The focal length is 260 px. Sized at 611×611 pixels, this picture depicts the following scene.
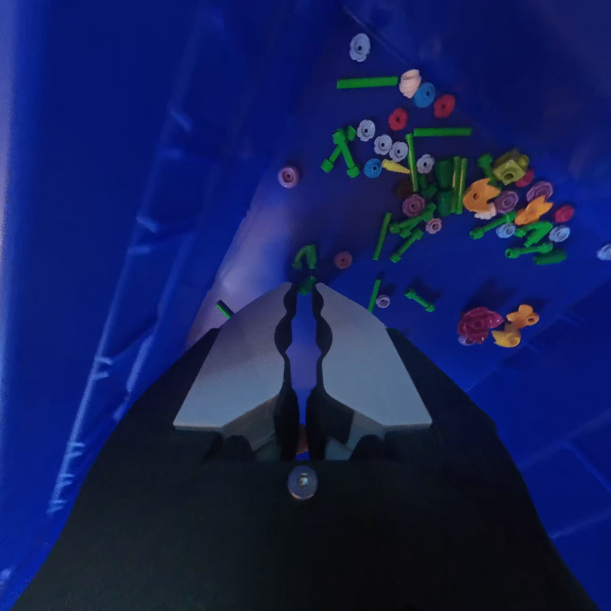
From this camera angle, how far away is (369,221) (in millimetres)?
128

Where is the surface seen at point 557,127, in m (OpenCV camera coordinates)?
(0.093, -0.066, 0.095)

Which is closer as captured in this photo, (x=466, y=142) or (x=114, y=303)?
(x=114, y=303)

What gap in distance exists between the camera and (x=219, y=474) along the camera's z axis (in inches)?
1.98

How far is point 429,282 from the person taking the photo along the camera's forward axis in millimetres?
142

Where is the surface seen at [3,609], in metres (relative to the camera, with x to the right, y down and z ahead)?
(-0.130, 0.130, 0.110)

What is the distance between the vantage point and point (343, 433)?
0.071 metres

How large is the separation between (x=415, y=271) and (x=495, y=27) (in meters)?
0.090

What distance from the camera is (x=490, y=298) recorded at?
0.145 metres

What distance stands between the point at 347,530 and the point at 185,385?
5.4cm

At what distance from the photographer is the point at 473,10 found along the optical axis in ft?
0.228

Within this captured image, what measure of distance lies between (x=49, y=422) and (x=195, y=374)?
1.56 inches

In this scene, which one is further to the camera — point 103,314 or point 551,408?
point 551,408

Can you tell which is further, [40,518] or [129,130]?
[40,518]

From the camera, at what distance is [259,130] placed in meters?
0.088

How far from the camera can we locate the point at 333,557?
0.041 meters
